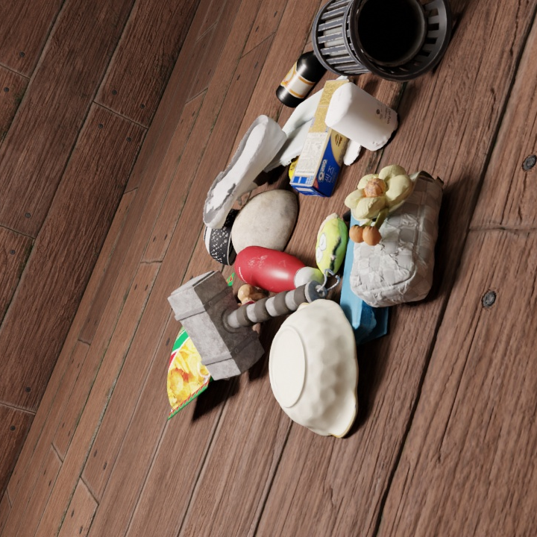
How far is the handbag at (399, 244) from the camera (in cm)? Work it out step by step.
Endpoints: (411, 174), (396, 305)
True span ≈ 16.7 cm
Span in pixels = sqrt((411 - 396)^2 + (305 - 174)^2) = 132 px
Focal length ≈ 680 px
Depth = focal length * true span / span in pixels = 680 * 16.7 / 132 = 86.0 cm
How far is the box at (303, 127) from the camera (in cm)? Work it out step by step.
Endpoints: (274, 158), (356, 158)
True span ≈ 16.2 cm
Span in pixels = 356 - 274 = 82 px
Depth = focal length * true span / span in pixels = 680 * 16.2 / 82 = 134.3 cm
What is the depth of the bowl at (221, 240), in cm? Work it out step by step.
Endpoints: (233, 209), (229, 265)
True span ≈ 12.0 cm
Span in pixels = sqrt((233 - 229)^2 + (265 - 209)^2) = 56 px
Depth = focal length * true span / span in pixels = 680 * 12.0 / 56 = 145.7 cm
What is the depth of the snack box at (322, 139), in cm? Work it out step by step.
Endpoints: (345, 79), (309, 195)
True span ≈ 21.5 cm
Span in pixels = sqrt((345 - 309)^2 + (195 - 79)^2) = 121 px
Depth = focal length * true span / span in pixels = 680 * 21.5 / 121 = 120.8 cm
